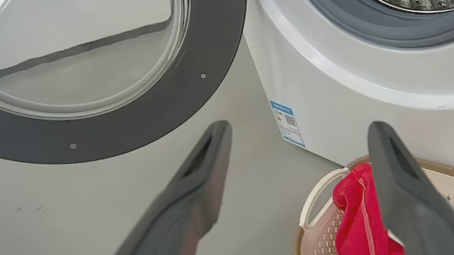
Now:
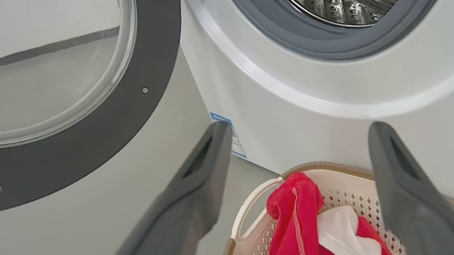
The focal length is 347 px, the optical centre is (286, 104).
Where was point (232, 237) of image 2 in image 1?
[301, 225]
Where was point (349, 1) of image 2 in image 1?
out of view
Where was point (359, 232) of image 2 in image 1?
hidden
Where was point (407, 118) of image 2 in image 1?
out of view
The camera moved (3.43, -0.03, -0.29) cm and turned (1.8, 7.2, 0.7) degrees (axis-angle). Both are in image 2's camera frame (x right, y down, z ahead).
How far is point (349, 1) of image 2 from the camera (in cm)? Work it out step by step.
In image 1: out of view, so can't triangulate
Estimated depth ≈ 78.3 cm
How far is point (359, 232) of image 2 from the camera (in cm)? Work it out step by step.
In image 1: hidden, so can't triangulate
Estimated depth ≈ 53.0 cm
